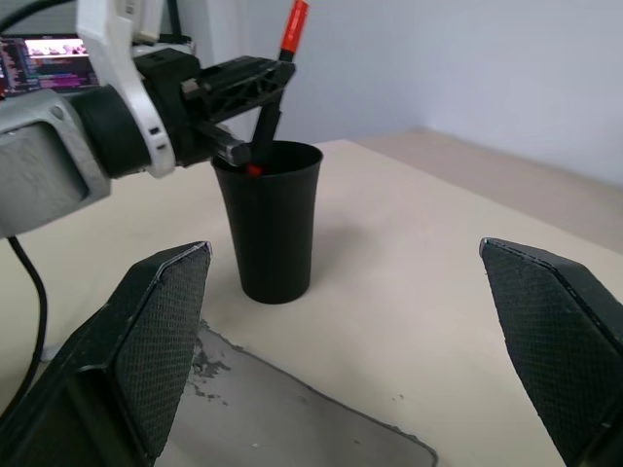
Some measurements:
The distance between the lens and the spot at pixel (x=229, y=393) is 9.1 inches.
From the look of it, the spot at pixel (x=46, y=163) is 6.6 inches from the camera.
The camera is separated from the spot at pixel (x=231, y=175) by 9.0 inches.
Between the spot at pixel (x=574, y=380) and the spot at pixel (x=81, y=17), the object deeper in the scene is the spot at pixel (x=81, y=17).
